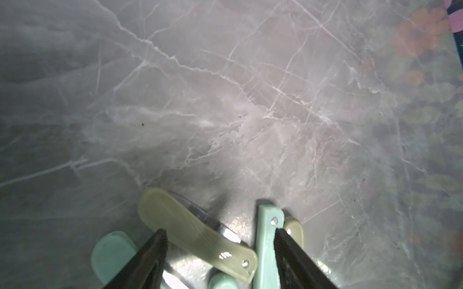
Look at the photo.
The approach-axis offset between the TCP and the teal knife at pixel [265, 240] is 2 centimetres.
Seen from the wrist camera, the olive knife at pixel [180, 223] is offset from the fingertips by 3 centimetres left.
According to the wrist camera, the teal knife at pixel [265, 240] sits relative to the claw's center line at 4 centimetres down.
The left-right offset of the teal knife at pixel [265, 240] with respect to the end effector is 3 centimetres right.
